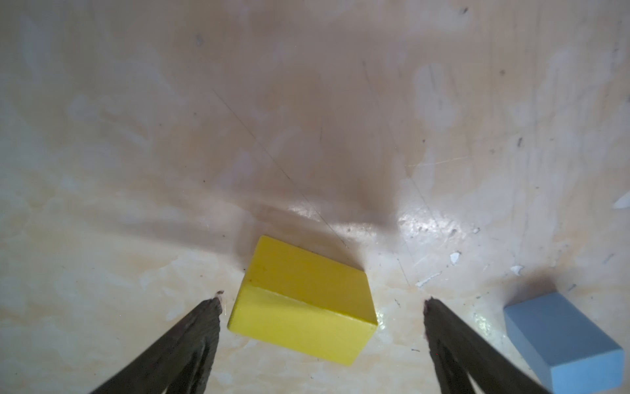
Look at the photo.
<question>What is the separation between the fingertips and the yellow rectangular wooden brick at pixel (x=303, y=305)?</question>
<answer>About 12 millimeters.</answer>
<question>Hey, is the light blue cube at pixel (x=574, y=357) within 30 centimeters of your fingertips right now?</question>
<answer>Yes.</answer>
